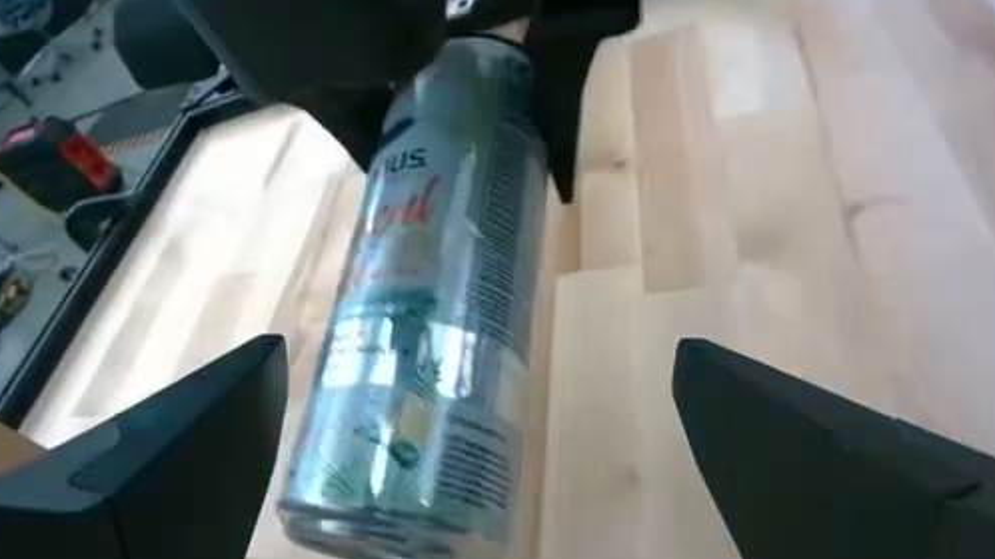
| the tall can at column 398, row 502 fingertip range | 4.5 cm |
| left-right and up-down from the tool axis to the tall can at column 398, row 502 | 1.5 cm left / 4.0 cm down |
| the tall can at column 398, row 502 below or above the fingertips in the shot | below |
